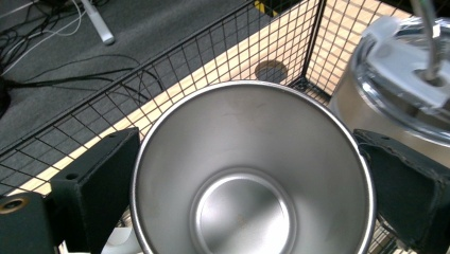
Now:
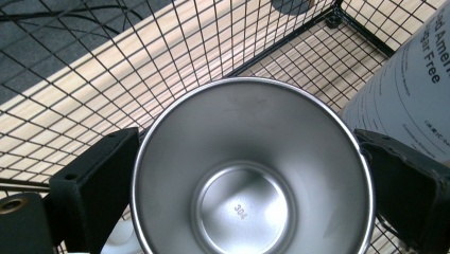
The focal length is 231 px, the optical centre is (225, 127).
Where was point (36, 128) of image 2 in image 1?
hidden
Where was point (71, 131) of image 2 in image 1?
hidden
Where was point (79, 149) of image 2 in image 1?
hidden
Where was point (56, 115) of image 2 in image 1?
hidden
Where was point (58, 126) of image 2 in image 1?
hidden
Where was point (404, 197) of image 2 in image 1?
on the gripper
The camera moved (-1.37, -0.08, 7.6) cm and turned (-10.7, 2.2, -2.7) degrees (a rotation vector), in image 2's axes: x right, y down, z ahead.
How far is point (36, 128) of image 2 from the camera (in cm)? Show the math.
In image 1: hidden, so can't triangulate
Depth: about 22.3 cm
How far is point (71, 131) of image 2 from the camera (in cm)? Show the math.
In image 1: hidden, so can't triangulate
Depth: about 21.9 cm
